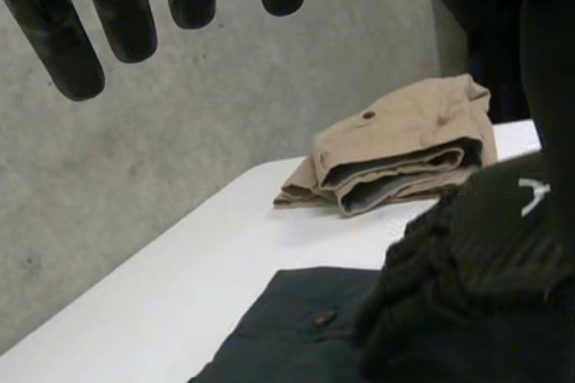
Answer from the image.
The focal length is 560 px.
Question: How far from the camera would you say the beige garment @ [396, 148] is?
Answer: About 61.7 cm from the camera.

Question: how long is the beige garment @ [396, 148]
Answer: About 24.6 cm.

